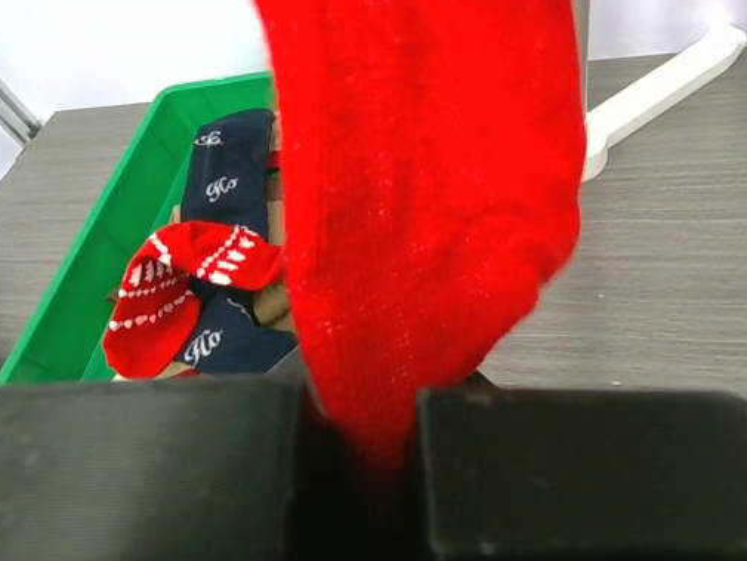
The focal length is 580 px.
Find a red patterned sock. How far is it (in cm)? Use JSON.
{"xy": [157, 310], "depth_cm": 40.7}
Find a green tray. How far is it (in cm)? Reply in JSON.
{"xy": [58, 347], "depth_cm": 44.5}
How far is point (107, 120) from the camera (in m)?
0.713
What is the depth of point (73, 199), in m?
0.626
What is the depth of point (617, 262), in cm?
41.2
